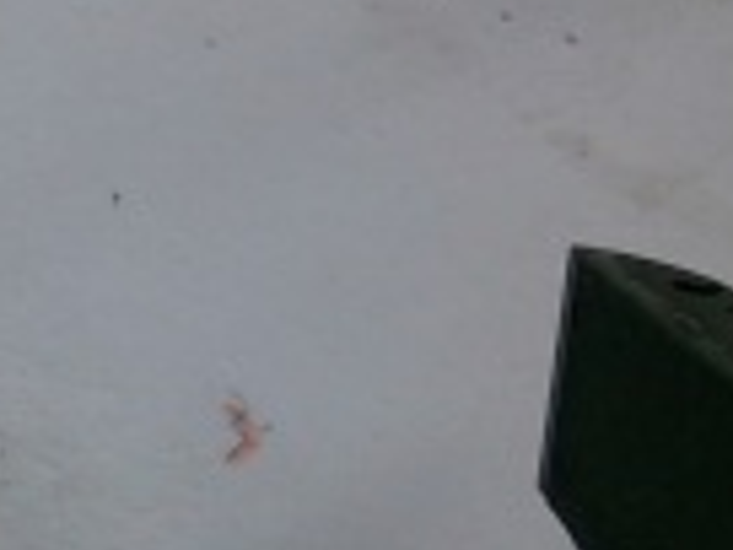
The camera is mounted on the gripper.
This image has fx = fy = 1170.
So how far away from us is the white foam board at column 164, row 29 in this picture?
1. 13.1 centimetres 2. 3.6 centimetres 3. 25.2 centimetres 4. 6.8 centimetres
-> 3. 25.2 centimetres
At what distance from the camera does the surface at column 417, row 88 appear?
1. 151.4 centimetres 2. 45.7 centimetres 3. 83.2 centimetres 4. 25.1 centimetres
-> 4. 25.1 centimetres
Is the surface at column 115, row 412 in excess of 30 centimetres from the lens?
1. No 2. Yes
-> 1. No
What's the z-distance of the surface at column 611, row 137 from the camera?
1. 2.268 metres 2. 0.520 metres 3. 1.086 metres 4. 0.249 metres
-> 4. 0.249 metres
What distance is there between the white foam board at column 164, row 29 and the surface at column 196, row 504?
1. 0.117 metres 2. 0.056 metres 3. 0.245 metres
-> 1. 0.117 metres
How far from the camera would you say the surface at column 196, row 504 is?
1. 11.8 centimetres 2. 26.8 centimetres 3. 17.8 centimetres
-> 3. 17.8 centimetres
